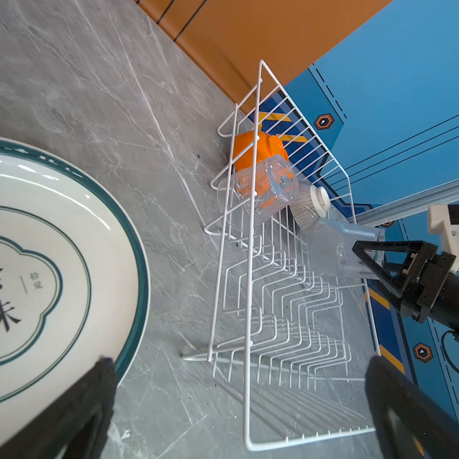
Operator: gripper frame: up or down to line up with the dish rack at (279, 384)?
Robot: It's down.
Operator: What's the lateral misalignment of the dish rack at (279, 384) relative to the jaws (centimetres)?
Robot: Probably 5.7 cm right.
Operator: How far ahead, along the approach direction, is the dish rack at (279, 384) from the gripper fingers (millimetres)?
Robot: 183 mm in the pointing direction.
